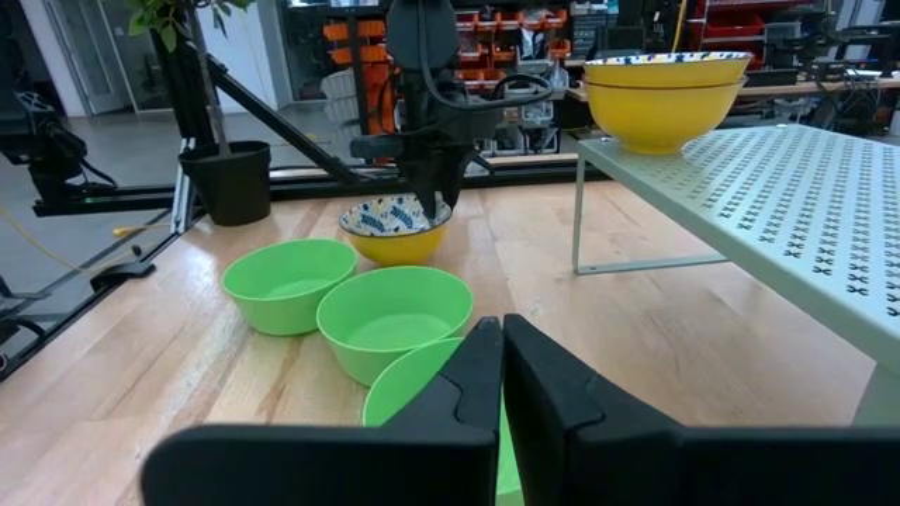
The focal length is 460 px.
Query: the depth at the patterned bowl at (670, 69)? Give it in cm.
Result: Estimated at 30.4 cm.
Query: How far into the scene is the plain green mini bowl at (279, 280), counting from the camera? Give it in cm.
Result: Looks like 46.4 cm.
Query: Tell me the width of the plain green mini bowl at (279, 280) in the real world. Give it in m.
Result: 0.099 m
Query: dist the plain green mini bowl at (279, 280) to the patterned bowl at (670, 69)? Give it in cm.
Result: Roughly 39.1 cm in a straight line.
